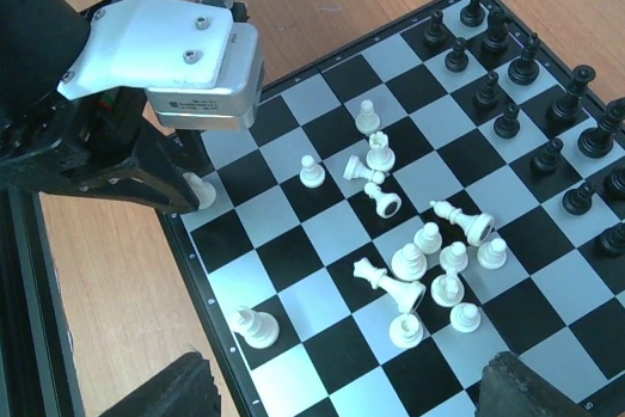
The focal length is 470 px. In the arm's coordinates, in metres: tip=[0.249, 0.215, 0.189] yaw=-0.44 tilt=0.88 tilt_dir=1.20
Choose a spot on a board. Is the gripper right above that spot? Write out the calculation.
Board: at (357, 416)
Where the gripper would land: (373, 406)
Offset right in the picture ≈ -0.009 m
Offset up in the picture ≈ -0.004 m
Picture right, in the arm's axes = (cos(yaw), sin(yaw)) = (cos(-0.44), sin(-0.44)) = (0.905, -0.426)
Picture up, in the arm's axes = (-sin(yaw), cos(yaw)) = (0.426, 0.905)
Move = offset right · picture right + offset up · picture up = -0.009 · (0.905, -0.426) + (-0.004) · (0.426, 0.905) = (-0.010, 0.000) m
Target = tip + move = (0.249, 0.215) + (-0.010, 0.000) = (0.239, 0.215) m
Length of the move = √((-0.010)² + 0.000²) = 0.010 m
Lined up (within 0.02 m)? 0.010 < 0.02, so yes
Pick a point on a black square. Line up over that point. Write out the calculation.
Black square: at (607, 331)
Where the gripper would land: (373, 406)
Offset right in the picture ≈ 0.123 m
Offset up in the picture ≈ 0.038 m
Picture right, in the arm's axes = (cos(yaw), sin(yaw)) = (cos(-0.44), sin(-0.44)) = (0.905, -0.426)
Picture up, in the arm's axes = (-sin(yaw), cos(yaw)) = (0.426, 0.905)
Move = offset right · picture right + offset up · picture up = 0.123 · (0.905, -0.426) + 0.038 · (0.426, 0.905) = (0.128, -0.018) m
Target = tip + move = (0.249, 0.215) + (0.128, -0.018) = (0.377, 0.197) m
Length of the move = √(0.128² + (-0.018)²) = 0.129 m
Lined up already (within 0.02 m)? 0.129 ≥ 0.02, so no
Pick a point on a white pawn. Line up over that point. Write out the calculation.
White pawn: at (381, 159)
Where the gripper would land: (373, 406)
Offset right in the picture ≈ 0.006 m
Offset up in the picture ≈ 0.139 m
Picture right, in the arm's axes = (cos(yaw), sin(yaw)) = (cos(-0.44), sin(-0.44)) = (0.905, -0.426)
Picture up, in the arm's axes = (-sin(yaw), cos(yaw)) = (0.426, 0.905)
Move = offset right · picture right + offset up · picture up = 0.006 · (0.905, -0.426) + 0.139 · (0.426, 0.905) = (0.065, 0.123) m
Target = tip + move = (0.249, 0.215) + (0.065, 0.123) = (0.314, 0.338) m
Length of the move = √(0.065² + 0.123²) = 0.139 m
Lined up already (within 0.02 m)? 0.139 ≥ 0.02, so no
